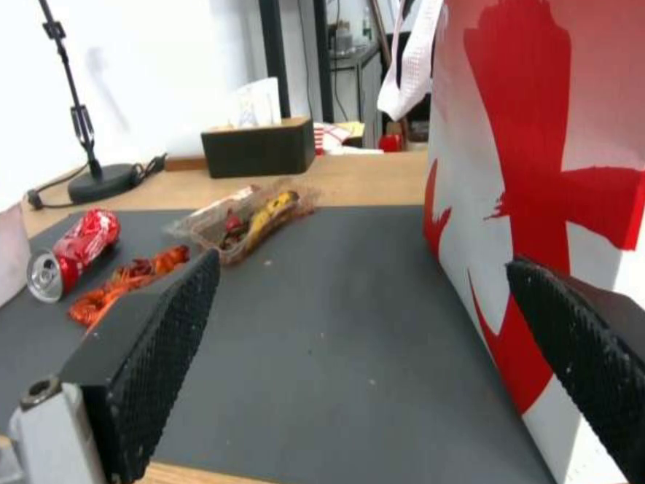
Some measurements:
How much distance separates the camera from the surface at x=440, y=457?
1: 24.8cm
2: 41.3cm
1

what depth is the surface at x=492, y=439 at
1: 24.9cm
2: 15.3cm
1

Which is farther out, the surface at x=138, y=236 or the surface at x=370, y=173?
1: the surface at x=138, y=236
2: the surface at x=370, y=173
2

